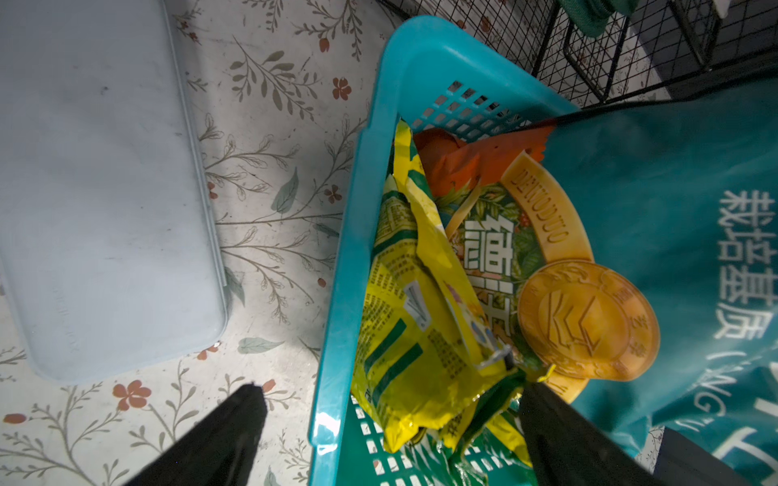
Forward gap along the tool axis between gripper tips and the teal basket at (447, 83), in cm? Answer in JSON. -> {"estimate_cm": 12.1}
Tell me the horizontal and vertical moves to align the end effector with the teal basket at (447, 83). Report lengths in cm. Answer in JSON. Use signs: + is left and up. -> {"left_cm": -3.5, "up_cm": 9.3}
